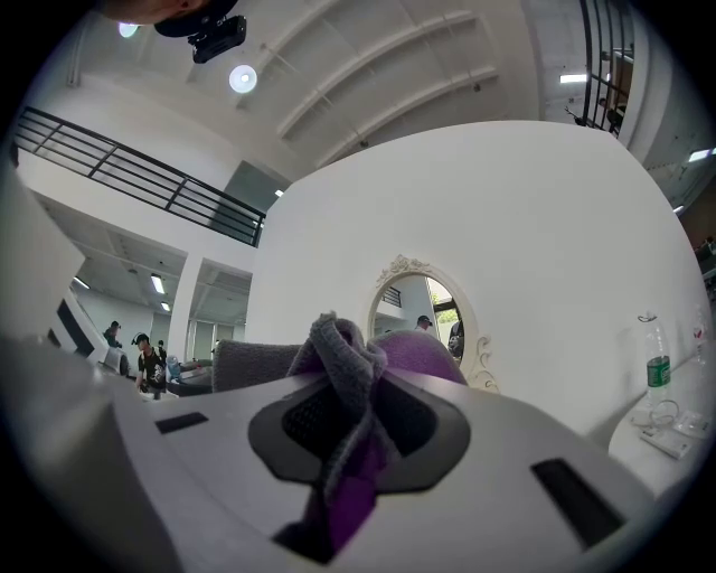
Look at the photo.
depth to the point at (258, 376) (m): 0.10
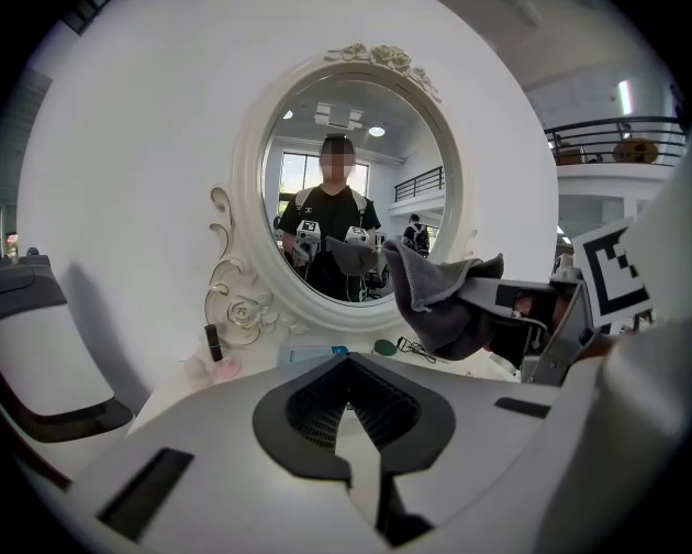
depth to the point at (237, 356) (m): 0.28
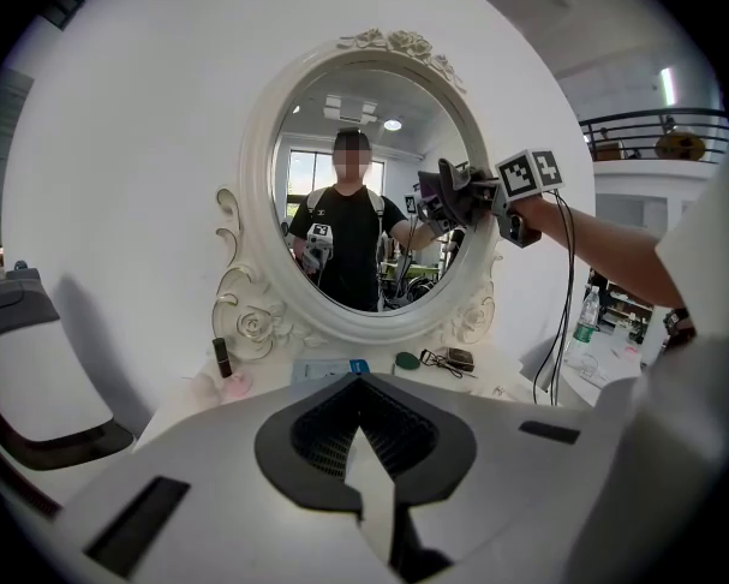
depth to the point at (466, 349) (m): 0.43
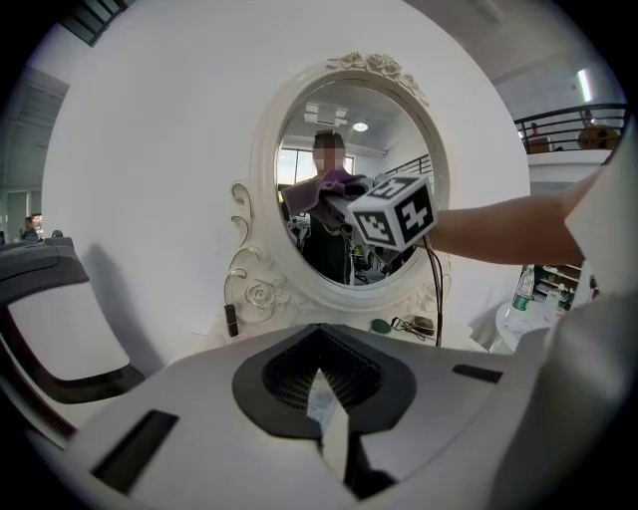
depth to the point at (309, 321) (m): 0.35
